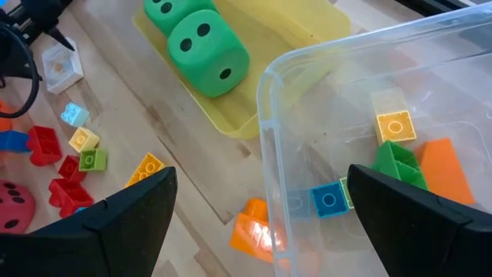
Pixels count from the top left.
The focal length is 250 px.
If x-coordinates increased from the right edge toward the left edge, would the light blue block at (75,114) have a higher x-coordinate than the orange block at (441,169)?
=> yes
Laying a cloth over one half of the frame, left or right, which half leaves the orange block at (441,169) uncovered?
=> left
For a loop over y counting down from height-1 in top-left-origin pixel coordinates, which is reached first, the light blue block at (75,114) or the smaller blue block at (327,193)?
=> the smaller blue block
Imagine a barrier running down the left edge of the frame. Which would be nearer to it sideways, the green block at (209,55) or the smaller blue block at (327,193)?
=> the green block
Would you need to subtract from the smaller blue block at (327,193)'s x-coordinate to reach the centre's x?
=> yes
